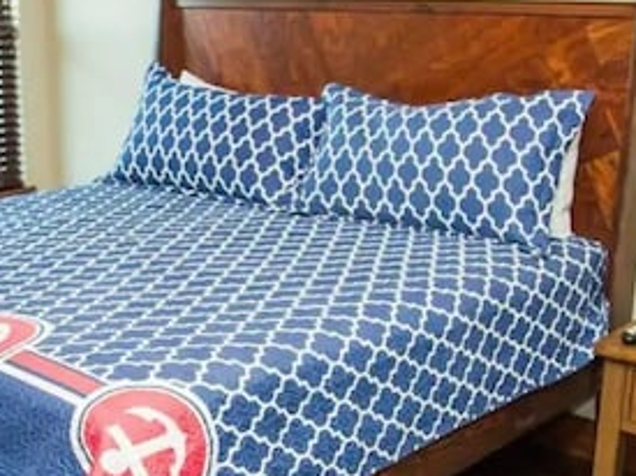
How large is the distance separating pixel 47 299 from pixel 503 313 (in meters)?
1.06

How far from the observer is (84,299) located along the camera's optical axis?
2.41 m

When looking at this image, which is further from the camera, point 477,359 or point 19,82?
point 19,82

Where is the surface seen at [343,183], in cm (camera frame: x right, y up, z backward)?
(7, 16, -330)

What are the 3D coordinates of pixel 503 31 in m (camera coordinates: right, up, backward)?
(0.52, 0.59, -3.33)

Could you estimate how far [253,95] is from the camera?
3723 mm

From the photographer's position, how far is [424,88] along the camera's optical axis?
348cm

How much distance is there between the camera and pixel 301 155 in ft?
11.4

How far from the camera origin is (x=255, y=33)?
3866 millimetres

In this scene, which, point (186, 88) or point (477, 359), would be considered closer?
point (477, 359)

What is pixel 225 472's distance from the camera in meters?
1.94

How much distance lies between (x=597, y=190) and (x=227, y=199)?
3.61ft

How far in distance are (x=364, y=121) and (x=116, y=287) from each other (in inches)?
43.2

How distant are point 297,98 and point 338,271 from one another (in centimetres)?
108

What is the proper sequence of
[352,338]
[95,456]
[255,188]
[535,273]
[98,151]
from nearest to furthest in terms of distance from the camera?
[95,456]
[352,338]
[535,273]
[255,188]
[98,151]

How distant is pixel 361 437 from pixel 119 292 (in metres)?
0.63

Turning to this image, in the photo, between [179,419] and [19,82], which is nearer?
[179,419]

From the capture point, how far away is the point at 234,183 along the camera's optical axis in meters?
3.54

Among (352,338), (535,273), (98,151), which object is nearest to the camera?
(352,338)

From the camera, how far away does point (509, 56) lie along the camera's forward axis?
3.32 meters

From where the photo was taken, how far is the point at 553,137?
3064 mm

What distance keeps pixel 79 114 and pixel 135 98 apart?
0.35 metres

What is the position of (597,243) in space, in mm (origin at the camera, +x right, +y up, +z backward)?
(752, -19, -3173)
